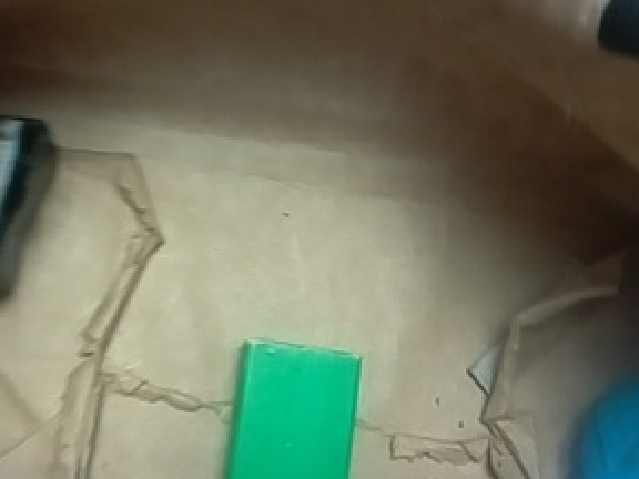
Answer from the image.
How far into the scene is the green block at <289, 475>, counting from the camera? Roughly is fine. About 7 inches
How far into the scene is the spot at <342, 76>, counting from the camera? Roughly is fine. About 8 inches
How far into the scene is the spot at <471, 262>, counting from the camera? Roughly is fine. About 8 inches
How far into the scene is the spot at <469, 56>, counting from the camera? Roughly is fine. About 7 inches
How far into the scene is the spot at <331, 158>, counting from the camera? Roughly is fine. About 8 inches
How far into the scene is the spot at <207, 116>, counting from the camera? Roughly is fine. About 8 inches
